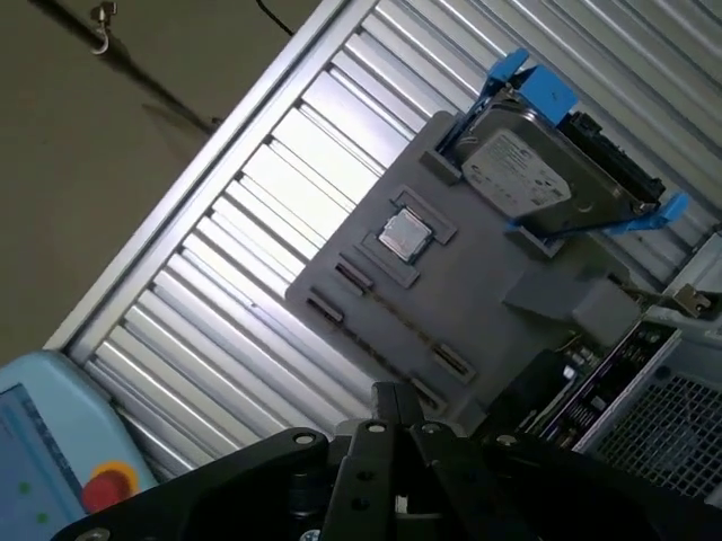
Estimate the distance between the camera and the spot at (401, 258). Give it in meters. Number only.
0.361
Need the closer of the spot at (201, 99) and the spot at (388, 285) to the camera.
spot at (388, 285)
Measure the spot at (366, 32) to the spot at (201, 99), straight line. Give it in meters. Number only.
0.913
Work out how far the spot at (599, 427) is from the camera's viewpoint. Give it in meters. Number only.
0.324
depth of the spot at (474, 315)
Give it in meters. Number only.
0.372
